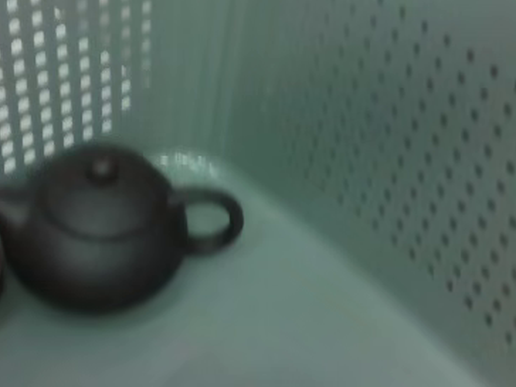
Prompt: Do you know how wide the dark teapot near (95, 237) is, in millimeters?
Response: About 85 millimeters

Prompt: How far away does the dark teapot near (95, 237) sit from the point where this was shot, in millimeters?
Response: About 355 millimeters

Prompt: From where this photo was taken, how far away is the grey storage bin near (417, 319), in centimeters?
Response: About 39.9 centimeters

